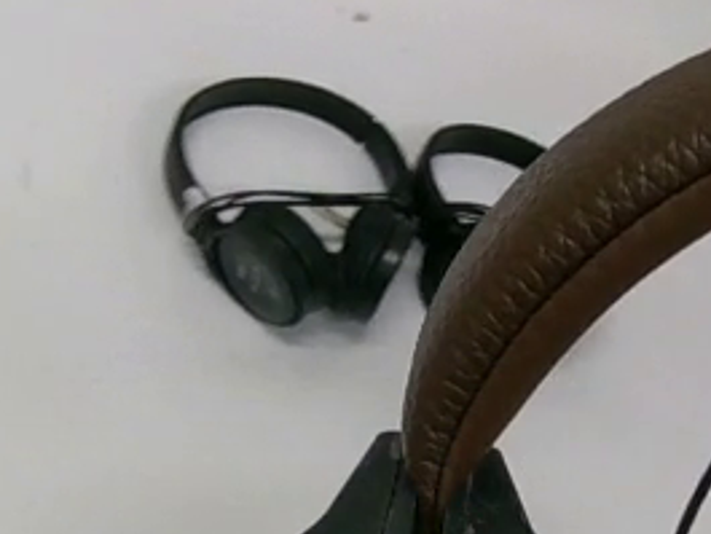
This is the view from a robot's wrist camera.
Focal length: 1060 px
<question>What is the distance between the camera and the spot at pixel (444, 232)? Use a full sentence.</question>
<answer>Measured from the camera, the spot at pixel (444, 232) is 62.8 cm away.</answer>
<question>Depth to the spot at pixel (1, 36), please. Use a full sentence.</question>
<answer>The spot at pixel (1, 36) has a depth from the camera of 63.0 cm.</answer>
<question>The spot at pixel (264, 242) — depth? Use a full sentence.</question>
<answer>In camera coordinates, the spot at pixel (264, 242) has a depth of 55.9 cm.</answer>
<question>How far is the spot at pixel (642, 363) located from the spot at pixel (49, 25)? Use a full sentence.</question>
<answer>The distance of the spot at pixel (642, 363) from the spot at pixel (49, 25) is about 42.5 cm.</answer>
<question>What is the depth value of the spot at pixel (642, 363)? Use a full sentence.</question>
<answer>In camera coordinates, the spot at pixel (642, 363) has a depth of 69.7 cm.</answer>
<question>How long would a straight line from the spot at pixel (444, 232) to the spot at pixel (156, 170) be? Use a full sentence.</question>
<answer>The actual distance between the spot at pixel (444, 232) and the spot at pixel (156, 170) is close to 16.8 cm.</answer>
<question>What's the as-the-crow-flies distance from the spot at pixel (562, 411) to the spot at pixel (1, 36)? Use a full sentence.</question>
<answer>The estimated distance from the spot at pixel (1, 36) to the spot at pixel (562, 411) is 39.5 cm.</answer>
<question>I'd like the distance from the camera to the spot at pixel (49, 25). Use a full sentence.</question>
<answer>The distance from the camera to the spot at pixel (49, 25) is 64.5 cm.</answer>
